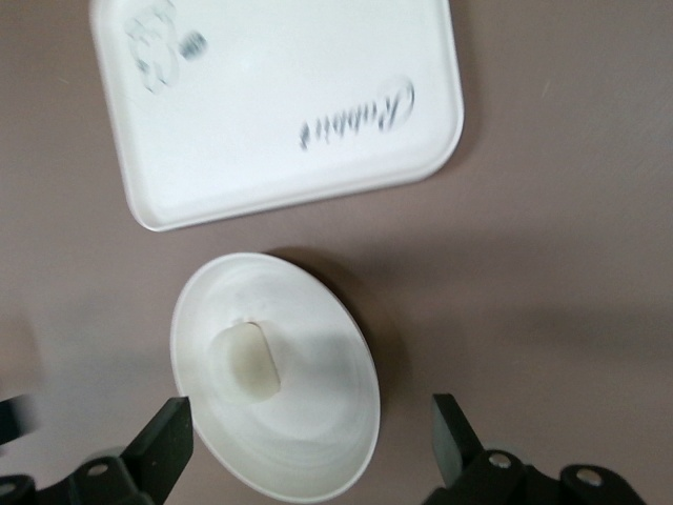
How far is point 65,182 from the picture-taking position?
0.446m

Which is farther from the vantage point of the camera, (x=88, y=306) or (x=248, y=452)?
(x=88, y=306)

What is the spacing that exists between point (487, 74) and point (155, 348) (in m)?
0.383

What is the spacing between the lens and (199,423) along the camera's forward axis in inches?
14.21

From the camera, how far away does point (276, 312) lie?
0.320 metres

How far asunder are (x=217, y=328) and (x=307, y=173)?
161 millimetres

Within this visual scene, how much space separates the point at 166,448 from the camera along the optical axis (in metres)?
0.127

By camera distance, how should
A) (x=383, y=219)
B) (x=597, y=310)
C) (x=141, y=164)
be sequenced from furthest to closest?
(x=141, y=164) > (x=383, y=219) > (x=597, y=310)

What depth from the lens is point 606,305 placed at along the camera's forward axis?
0.718ft

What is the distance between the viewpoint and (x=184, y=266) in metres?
0.374

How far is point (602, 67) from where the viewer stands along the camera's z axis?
0.204 meters

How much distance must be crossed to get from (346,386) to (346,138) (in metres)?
0.175

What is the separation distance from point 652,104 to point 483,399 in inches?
7.37

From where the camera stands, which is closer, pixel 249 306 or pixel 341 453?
pixel 341 453

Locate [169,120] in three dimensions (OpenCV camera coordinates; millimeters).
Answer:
(-146, -115, 348)

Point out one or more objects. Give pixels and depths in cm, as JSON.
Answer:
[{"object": "tray", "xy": [273, 104], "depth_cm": 29.5}, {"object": "plate", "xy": [314, 422], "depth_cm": 31.9}, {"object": "bun", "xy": [243, 363], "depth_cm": 30.7}]

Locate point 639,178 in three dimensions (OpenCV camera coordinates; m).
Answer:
(0.152, -0.038, 0.203)

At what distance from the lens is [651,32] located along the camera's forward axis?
7.59 inches
